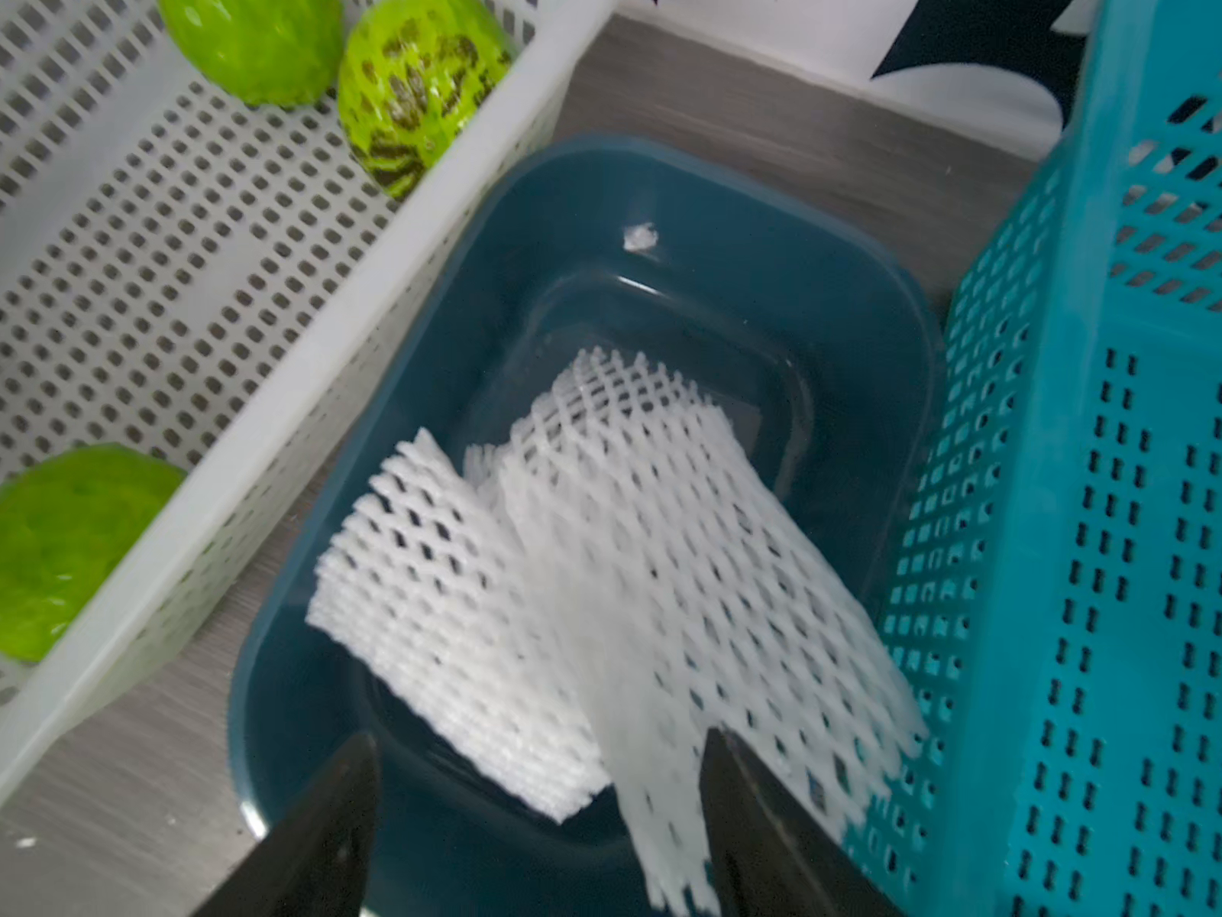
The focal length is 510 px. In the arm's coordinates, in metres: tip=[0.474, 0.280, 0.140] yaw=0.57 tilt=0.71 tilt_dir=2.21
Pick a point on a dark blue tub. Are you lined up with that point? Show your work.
Dark blue tub: at (638, 198)
Going straight down, the gripper lands at: (567, 705)
Gap right in the image: about 0.025 m
Gap up in the image: about 0.162 m
Image right, in the arm's axes = (cos(yaw), sin(yaw)) = (cos(0.57), sin(0.57)) = (0.842, 0.540)
Image up, in the arm's axes = (-sin(yaw), cos(yaw)) = (-0.540, 0.842)
Move = gap right * image right + gap up * image up = 0.025 * (0.842, 0.540) + 0.162 * (-0.540, 0.842) = (-0.066, 0.150) m
New position = tip + move = (0.474, 0.280) + (-0.066, 0.150) = (0.408, 0.430) m
Distance to move = sqrt((-0.066)^2 + 0.150^2) = 0.164 m
Lined up (within 0.02 m)? 0.164 >= 0.02, so no
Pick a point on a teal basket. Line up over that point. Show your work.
Teal basket: at (1154, 477)
Going straight down, the gripper lands at: (567, 705)
Gap right in the image: about 0.234 m
Gap up in the image: about 0.073 m
Image right, in the arm's axes = (cos(yaw), sin(yaw)) = (cos(0.57), sin(0.57)) = (0.842, 0.540)
Image up, in the arm's axes = (-sin(yaw), cos(yaw)) = (-0.540, 0.842)
Move = gap right * image right + gap up * image up = 0.234 * (0.842, 0.540) + 0.073 * (-0.540, 0.842) = (0.158, 0.188) m
New position = tip + move = (0.474, 0.280) + (0.158, 0.188) = (0.632, 0.468) m
Distance to move = sqrt(0.158^2 + 0.188^2) = 0.246 m
Lined up to begin with (within 0.02 m)? 0.246 >= 0.02, so no
